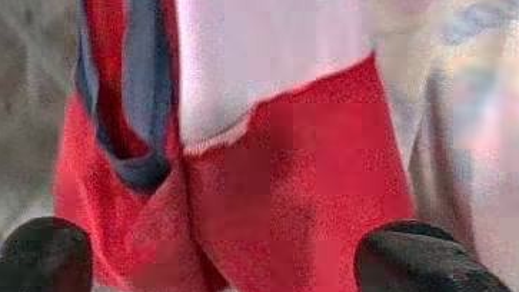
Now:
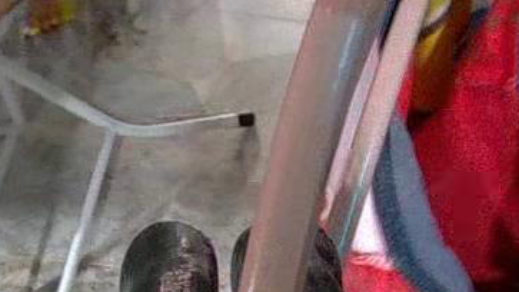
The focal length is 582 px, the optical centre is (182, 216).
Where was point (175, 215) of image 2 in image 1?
hidden
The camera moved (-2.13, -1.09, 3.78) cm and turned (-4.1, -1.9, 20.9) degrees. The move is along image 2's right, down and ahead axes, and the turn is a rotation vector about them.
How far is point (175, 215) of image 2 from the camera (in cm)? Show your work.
Same point in image 1: hidden, so can't triangulate
Estimated depth: about 93.2 cm
